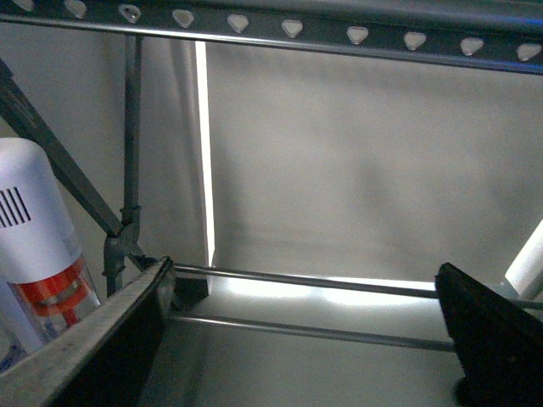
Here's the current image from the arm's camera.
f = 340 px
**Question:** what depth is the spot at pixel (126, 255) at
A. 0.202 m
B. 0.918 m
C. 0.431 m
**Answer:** B.

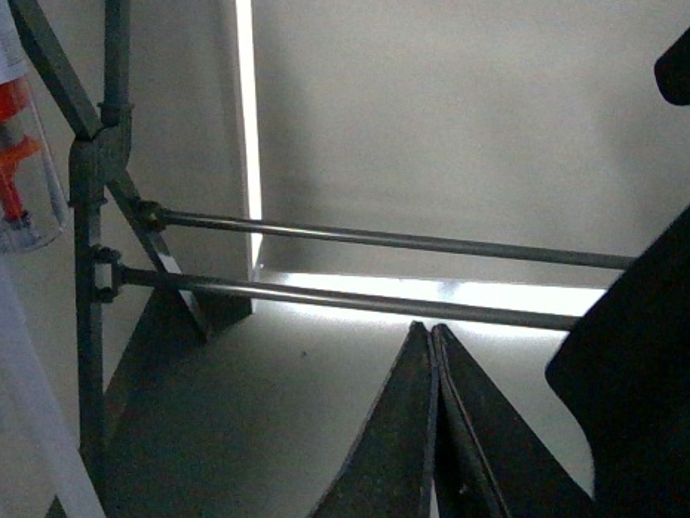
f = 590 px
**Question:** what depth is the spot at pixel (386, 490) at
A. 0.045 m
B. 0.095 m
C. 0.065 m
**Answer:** C.

